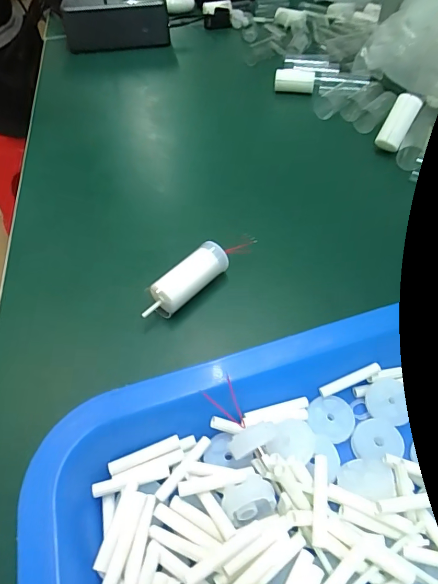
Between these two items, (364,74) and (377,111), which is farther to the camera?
(364,74)

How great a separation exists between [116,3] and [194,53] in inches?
4.32

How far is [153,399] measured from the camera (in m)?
0.161

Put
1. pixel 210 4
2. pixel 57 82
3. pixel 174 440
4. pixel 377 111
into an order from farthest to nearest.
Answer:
pixel 210 4 → pixel 57 82 → pixel 377 111 → pixel 174 440

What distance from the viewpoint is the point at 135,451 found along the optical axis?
16.4cm

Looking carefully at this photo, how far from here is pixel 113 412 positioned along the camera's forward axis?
0.518ft

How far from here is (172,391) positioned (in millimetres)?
163

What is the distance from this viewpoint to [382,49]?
0.394m

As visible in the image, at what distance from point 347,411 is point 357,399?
0.014 m

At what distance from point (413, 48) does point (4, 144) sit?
3.359ft

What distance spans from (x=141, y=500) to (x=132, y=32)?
56.7 centimetres

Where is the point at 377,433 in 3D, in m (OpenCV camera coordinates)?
(0.070, 0.062, 0.172)

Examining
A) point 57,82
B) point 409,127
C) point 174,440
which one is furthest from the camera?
point 57,82

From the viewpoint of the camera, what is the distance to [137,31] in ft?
1.694

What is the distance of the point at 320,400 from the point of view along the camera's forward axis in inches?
7.12

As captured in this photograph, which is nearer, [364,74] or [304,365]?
[304,365]

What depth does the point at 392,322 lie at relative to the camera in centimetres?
18.4

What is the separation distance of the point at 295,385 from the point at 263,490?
4.9 centimetres

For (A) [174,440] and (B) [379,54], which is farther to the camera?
(B) [379,54]

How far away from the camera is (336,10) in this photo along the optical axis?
55.8 cm

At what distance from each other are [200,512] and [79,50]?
23.14 inches

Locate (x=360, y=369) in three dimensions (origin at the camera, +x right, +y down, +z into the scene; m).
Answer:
(0.066, 0.036, 0.184)

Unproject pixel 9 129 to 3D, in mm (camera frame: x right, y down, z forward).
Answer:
(-534, -413, 997)
